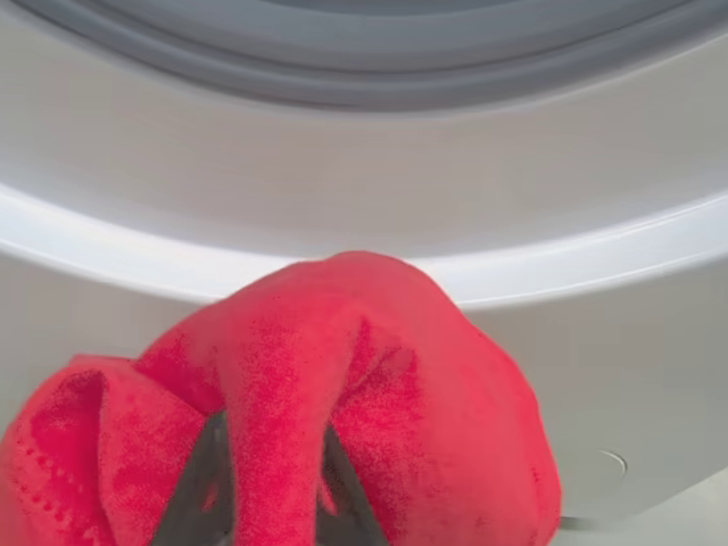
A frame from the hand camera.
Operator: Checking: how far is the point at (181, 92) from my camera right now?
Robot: around 0.195 metres
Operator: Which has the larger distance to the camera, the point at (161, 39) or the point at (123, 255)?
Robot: the point at (123, 255)
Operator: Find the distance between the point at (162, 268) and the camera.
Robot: around 0.225 metres
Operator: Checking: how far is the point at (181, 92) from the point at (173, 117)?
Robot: around 0.009 metres
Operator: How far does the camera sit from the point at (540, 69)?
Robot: around 0.207 metres
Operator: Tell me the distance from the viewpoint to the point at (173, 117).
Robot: around 0.201 metres
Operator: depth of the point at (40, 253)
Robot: around 0.211 metres
